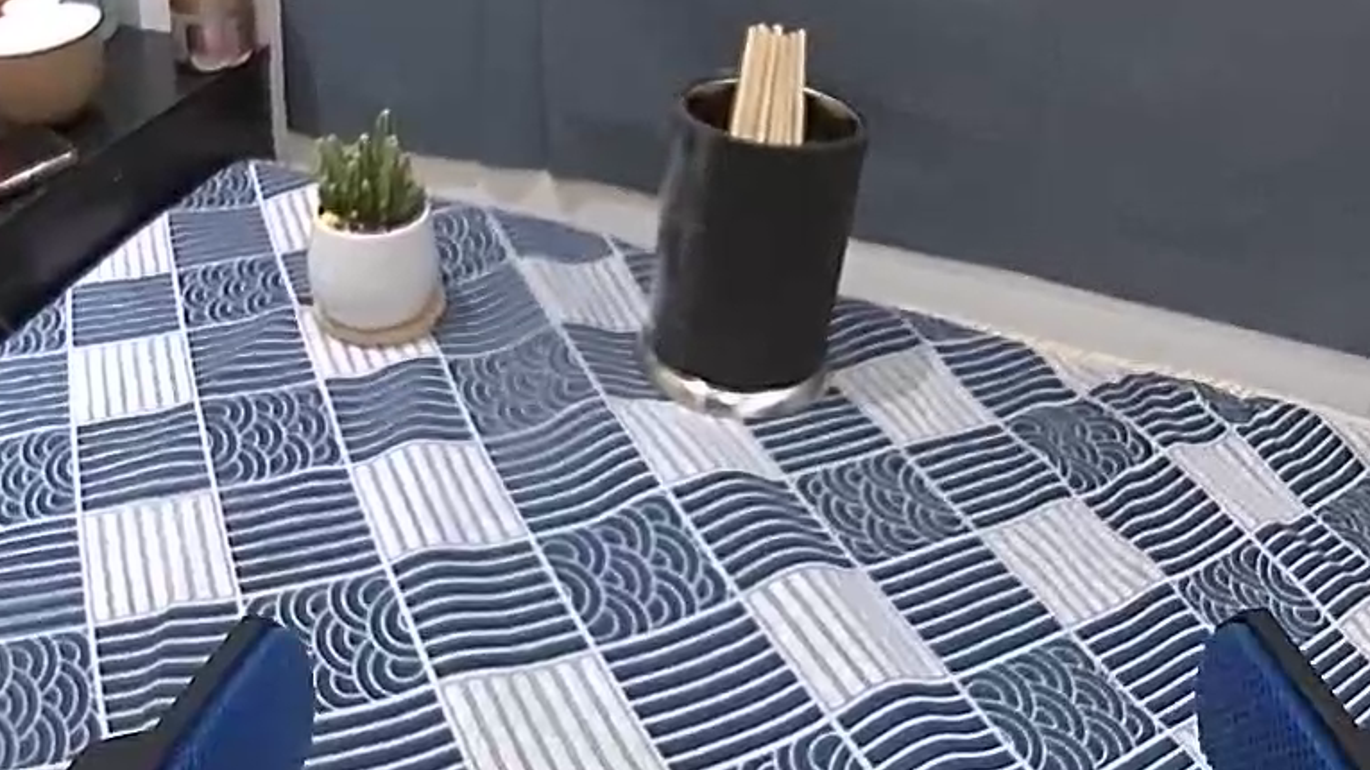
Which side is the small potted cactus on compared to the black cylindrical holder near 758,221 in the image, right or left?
Left.
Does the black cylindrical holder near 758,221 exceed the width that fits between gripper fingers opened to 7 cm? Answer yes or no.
Yes.
